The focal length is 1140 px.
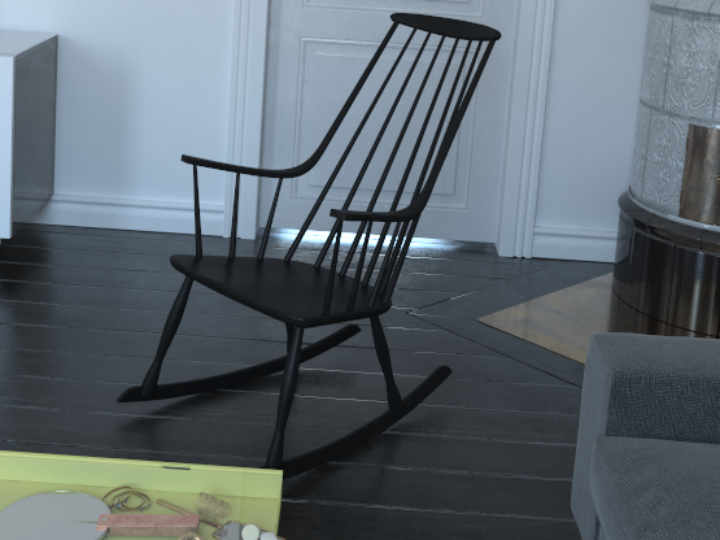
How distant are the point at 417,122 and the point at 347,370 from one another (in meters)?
1.30

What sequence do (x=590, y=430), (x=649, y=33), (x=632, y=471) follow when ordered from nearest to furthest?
1. (x=632, y=471)
2. (x=590, y=430)
3. (x=649, y=33)

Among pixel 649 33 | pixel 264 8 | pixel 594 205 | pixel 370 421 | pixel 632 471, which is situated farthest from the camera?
pixel 594 205

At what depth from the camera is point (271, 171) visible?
3.05 meters

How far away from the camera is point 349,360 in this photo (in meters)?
3.39

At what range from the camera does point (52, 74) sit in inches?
369

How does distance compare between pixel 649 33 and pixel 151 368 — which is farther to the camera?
pixel 649 33

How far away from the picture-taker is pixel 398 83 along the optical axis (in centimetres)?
425

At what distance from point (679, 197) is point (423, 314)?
35.8 inches

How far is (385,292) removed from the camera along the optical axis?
114 inches

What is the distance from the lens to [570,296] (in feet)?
13.2

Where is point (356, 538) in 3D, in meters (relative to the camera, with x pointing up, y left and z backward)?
(-0.55, 0.01, -2.54)

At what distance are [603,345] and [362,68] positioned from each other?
2.14m

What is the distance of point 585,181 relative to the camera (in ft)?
14.2

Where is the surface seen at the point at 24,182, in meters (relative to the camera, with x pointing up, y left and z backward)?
(0.69, 2.70, -9.15)

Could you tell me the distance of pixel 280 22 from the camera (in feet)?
13.7

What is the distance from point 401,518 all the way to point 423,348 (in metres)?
0.94

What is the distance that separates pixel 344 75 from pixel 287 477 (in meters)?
1.93

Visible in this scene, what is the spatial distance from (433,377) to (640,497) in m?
1.11

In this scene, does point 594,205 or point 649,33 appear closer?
point 649,33

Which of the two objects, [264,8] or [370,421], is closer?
[370,421]

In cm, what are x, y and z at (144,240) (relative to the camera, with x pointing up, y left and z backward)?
(11, 80, -426)

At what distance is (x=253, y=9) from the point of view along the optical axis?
4074mm
